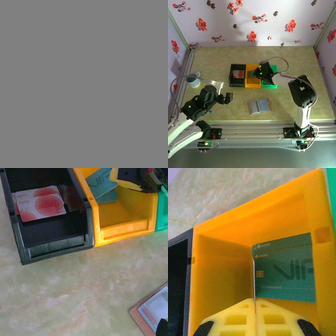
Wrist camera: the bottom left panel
the orange plastic bin @ (124, 229) camera distance: 321 millimetres.
finger-to-black plastic bin @ (54, 244) gap: 203 millimetres.
the orange plastic bin @ (124, 229) L-R distance from jaws: 97 millimetres to the right.
